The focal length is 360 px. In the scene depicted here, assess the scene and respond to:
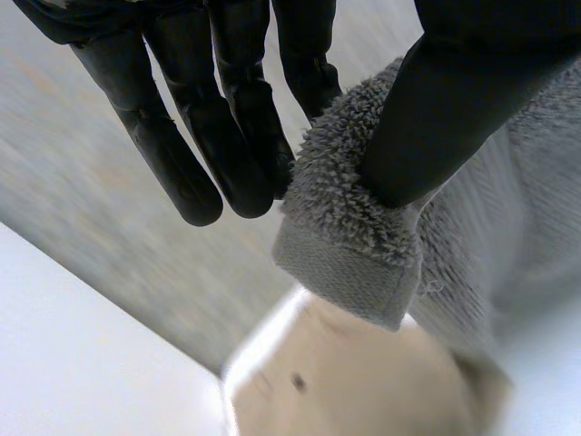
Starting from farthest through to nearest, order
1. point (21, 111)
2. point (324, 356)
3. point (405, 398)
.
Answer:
1. point (21, 111)
2. point (324, 356)
3. point (405, 398)

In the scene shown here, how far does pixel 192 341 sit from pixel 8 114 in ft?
1.681

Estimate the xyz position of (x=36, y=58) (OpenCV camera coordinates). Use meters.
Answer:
(-0.413, -0.264, 0.573)

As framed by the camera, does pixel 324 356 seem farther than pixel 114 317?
No

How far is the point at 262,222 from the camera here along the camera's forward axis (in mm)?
718

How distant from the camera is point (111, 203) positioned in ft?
2.092

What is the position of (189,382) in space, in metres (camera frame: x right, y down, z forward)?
(-0.180, 0.286, 0.625)

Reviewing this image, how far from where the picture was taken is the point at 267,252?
73.2cm

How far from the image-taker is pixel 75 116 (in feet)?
1.969

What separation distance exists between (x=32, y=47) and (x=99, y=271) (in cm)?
38.6

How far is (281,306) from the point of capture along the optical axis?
0.754m

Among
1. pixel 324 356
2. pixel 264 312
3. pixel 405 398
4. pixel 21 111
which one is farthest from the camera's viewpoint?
pixel 264 312

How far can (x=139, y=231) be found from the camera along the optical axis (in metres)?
0.658

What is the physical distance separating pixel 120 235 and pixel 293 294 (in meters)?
0.357

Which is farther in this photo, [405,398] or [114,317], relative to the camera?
[114,317]

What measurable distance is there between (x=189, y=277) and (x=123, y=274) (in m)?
0.119

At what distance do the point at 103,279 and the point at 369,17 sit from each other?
0.725 metres

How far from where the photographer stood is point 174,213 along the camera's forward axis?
0.668 meters

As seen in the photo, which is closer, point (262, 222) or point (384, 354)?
point (384, 354)

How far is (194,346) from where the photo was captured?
721 mm

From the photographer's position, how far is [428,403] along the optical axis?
0.318m

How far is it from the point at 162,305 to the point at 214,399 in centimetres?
19.9

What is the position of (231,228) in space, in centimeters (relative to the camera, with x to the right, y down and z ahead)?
(-11.9, 1.5, 70.3)
